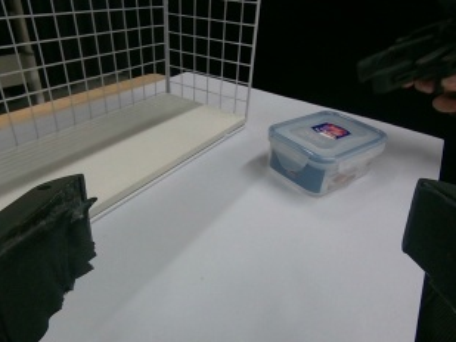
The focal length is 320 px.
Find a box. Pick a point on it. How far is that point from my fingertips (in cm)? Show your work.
Where the fingertips would meet: at (244, 198), depth ≈ 11.4 cm
Box: at (325, 151), depth ≈ 32.5 cm
Forward = object depth − fingertip depth = 32.5 − 11.4 = 21.1 cm
Right of the fingertips ≈ 10.0 cm
Down from the fingertips ≈ -3.4 cm
Distance = √(forward² + right² + down²) = √(21.1² + 10.0² + (-3.4)²) = 23.6 cm
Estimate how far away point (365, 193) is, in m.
0.354
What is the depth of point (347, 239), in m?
0.290
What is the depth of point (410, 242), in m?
0.089
